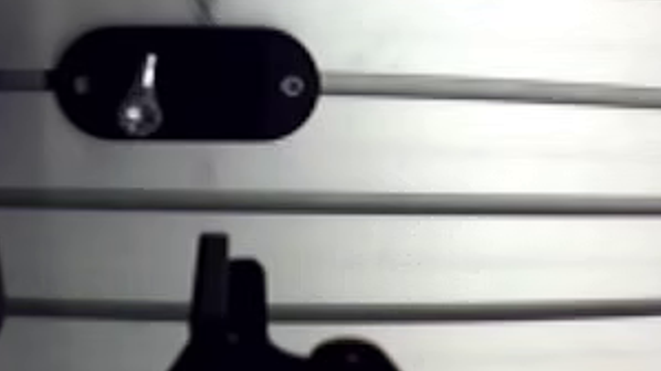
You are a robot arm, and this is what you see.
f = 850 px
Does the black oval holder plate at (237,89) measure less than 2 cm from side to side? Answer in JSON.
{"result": false}
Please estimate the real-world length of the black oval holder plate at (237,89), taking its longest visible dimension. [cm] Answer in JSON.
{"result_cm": 10.6}
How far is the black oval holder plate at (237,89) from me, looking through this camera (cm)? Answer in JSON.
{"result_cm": 32.9}
